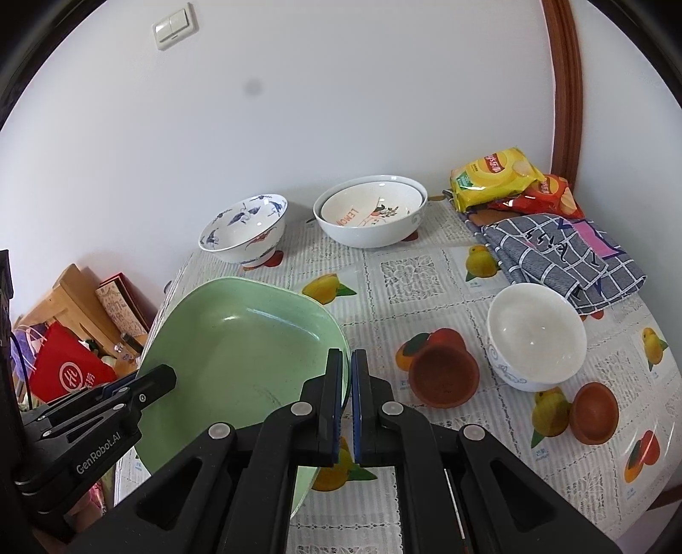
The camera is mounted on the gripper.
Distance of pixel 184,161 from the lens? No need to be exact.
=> Approx. 44 cm
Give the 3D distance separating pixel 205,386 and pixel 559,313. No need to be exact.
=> Approx. 35 cm
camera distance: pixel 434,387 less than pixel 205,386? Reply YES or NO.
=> NO
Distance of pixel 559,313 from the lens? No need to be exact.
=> Approx. 22 cm
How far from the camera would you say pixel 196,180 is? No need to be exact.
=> Approx. 47 cm
